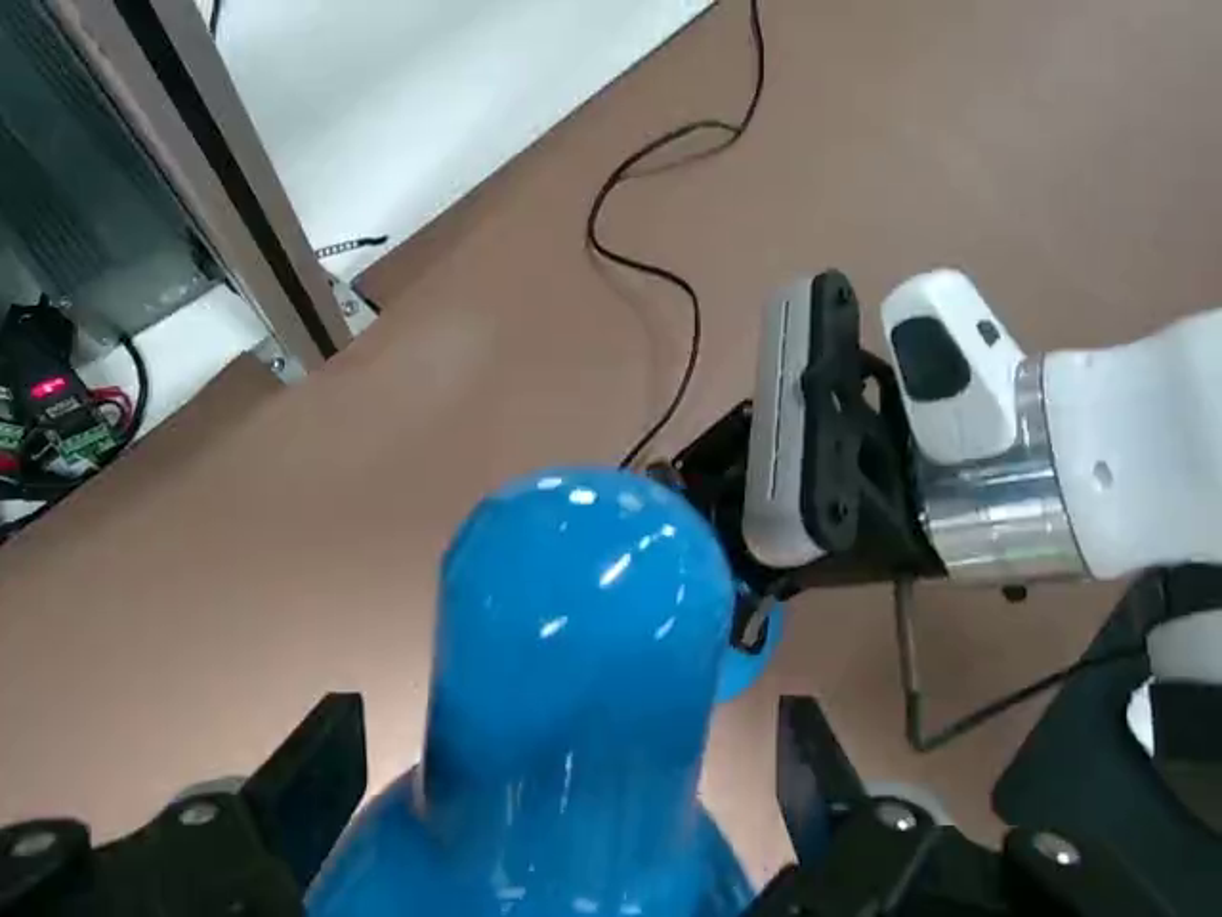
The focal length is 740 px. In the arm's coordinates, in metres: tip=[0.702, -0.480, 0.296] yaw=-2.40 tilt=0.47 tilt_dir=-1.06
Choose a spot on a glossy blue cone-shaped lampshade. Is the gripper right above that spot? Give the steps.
Glossy blue cone-shaped lampshade: at (548, 803)
Spot straight below the gripper: (575, 709)
Gap right in the image ≈ -0.005 m
Gap up in the image ≈ -0.016 m
Image right, in the arm's axes = (cos(yaw), sin(yaw)) = (cos(-2.40), sin(-2.40)) = (-0.737, -0.675)
Image up, in the arm's axes = (-sin(yaw), cos(yaw)) = (0.675, -0.737)
Move = gap right × image right + gap up × image up = -0.005 × (-0.737, -0.675) + (-0.016) × (0.675, -0.737) = (-0.007, 0.015) m
New position = tip + move = (0.702, -0.480) + (-0.007, 0.015) = (0.695, -0.465) m
Length of the move = √((-0.007)² + 0.015²) = 0.017 m
Lined up (within 0.02 m)? 0.017 < 0.02, so yes
